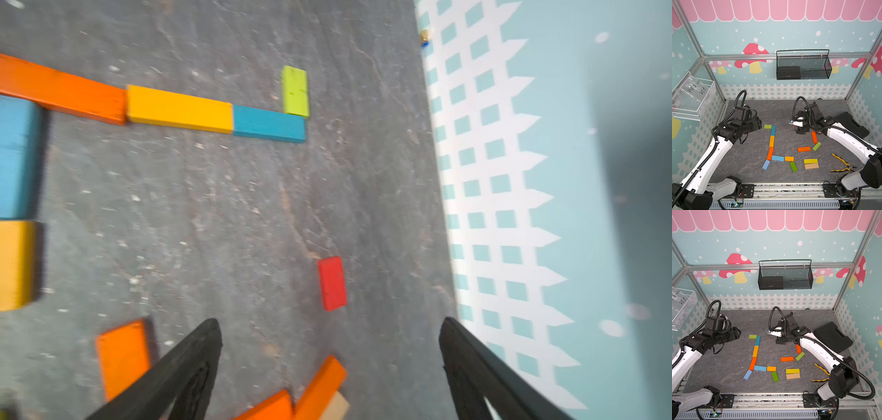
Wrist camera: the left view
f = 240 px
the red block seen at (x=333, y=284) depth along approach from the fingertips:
17.4 centimetres
